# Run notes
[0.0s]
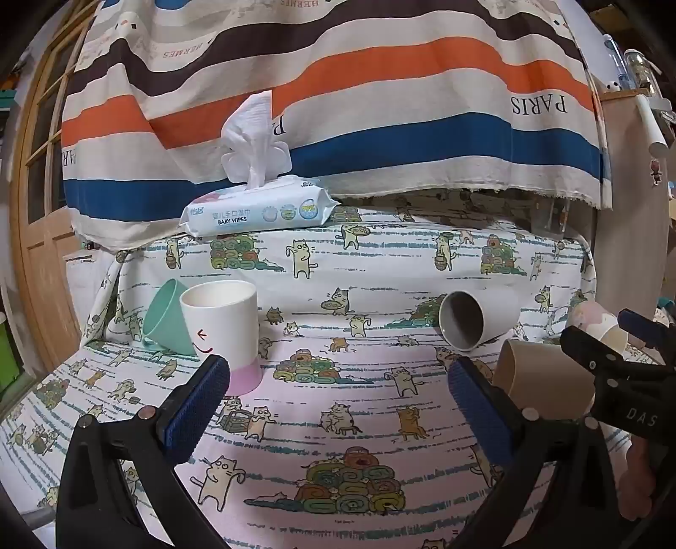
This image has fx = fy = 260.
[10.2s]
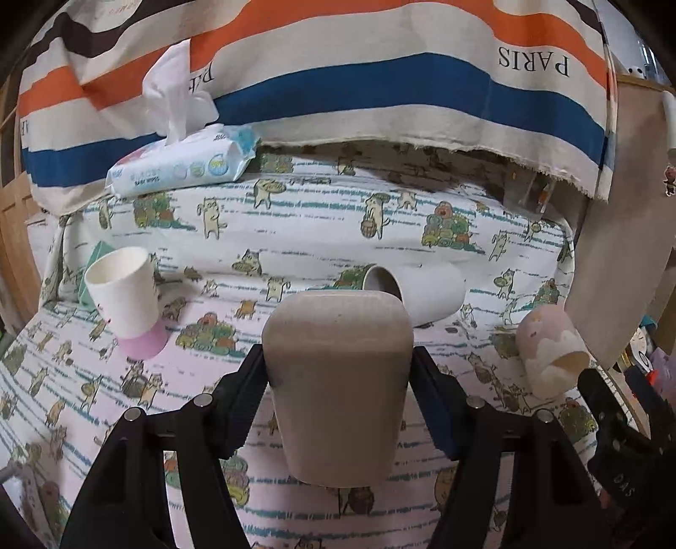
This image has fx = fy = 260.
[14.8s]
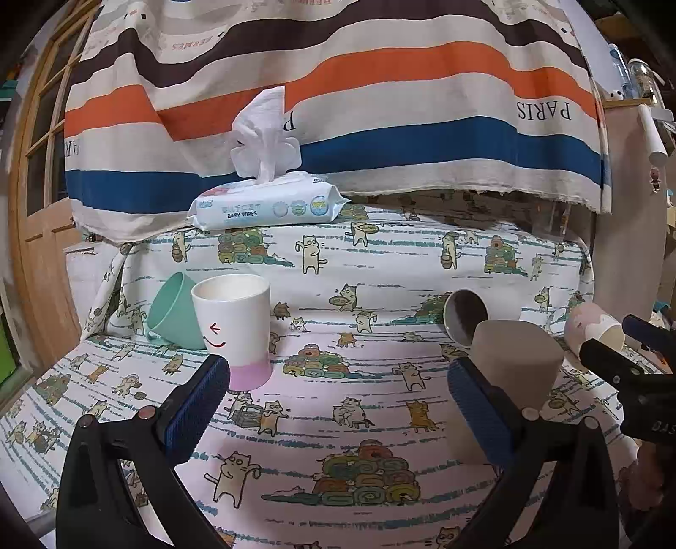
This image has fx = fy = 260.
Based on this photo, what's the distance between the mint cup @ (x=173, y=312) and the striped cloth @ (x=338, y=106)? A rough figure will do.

368 millimeters

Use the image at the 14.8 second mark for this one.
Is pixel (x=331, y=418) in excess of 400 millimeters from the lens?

nope

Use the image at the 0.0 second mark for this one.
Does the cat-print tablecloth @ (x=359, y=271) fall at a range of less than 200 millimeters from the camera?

nope

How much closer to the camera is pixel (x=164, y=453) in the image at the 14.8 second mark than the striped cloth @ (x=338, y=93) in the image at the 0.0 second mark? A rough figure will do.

266 millimeters

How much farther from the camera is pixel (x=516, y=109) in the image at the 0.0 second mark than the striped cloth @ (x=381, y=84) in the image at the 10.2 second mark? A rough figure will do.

60 millimeters

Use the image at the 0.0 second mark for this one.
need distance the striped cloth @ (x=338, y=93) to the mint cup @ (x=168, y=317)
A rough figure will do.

390 millimeters

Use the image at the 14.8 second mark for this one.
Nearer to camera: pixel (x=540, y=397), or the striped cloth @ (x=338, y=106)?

pixel (x=540, y=397)

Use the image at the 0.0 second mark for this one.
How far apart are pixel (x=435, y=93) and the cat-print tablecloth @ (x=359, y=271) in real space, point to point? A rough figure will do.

290 millimeters

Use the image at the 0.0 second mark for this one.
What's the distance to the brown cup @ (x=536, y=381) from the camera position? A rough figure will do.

158 millimeters

